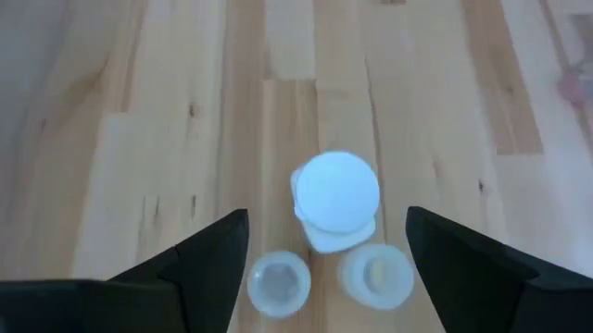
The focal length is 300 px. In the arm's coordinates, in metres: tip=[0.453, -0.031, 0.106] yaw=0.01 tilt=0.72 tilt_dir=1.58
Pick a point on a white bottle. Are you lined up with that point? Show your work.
White bottle: pixel (335, 192)
Going straight down, the gripper lands at: (322, 233)
Offset right in the picture ~ 0.006 m
Offset up in the picture ~ 0.019 m
Picture right, in the arm's axes = (cos(yaw), sin(yaw)) = (cos(0.01), sin(0.01)) = (1.000, 0.010)
Picture up, in the arm's axes = (-sin(yaw), cos(yaw)) = (-0.010, 1.000)
Move = offset right * picture right + offset up * picture up = 0.006 * (1.000, 0.010) + 0.019 * (-0.010, 1.000) = (0.006, 0.019) m
Goal = tip + move = (0.453, -0.031) + (0.006, 0.019) = (0.459, -0.012) m
Distance to move = sqrt(0.006**2 + 0.019**2) = 0.01992 m
Lined up (within 0.02 m)? 0.01992 < 0.02, so yes
